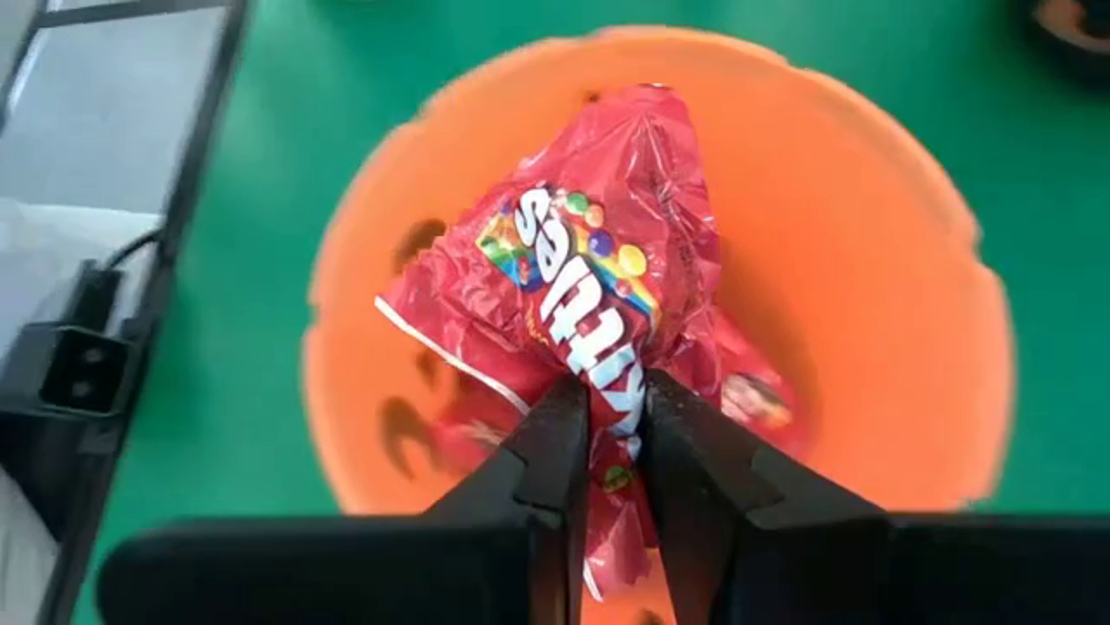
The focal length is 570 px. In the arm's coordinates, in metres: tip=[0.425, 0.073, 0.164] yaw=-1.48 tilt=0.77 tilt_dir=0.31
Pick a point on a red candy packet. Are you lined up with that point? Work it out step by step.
Red candy packet: pixel (597, 261)
Spot straight below the gripper: (608, 408)
Gap right in the picture: about 0.001 m
Gap up in the picture: about 0.024 m
Picture right, in the arm's axes = (cos(yaw), sin(yaw)) = (cos(-1.48), sin(-1.48)) = (0.091, -0.996)
Picture up, in the arm's axes = (-sin(yaw), cos(yaw)) = (0.996, 0.091)
Move = gap right * picture right + gap up * picture up = 0.001 * (0.091, -0.996) + 0.024 * (0.996, 0.091) = (0.024, 0.001) m
Goal = tip + move = (0.425, 0.073) + (0.024, 0.001) = (0.449, 0.074) m
Distance to move = sqrt(0.024^2 + 0.001^2) = 0.024 m
Lined up (within 0.02 m)? 0.024 >= 0.02, so no
